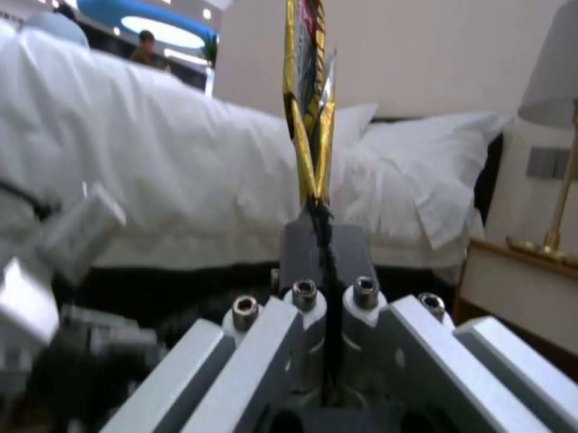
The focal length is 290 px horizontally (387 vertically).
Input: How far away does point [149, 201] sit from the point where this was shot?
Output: 0.460 meters
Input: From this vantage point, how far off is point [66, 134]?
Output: 0.404 meters
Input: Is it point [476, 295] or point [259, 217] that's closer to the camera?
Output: Point [259, 217]
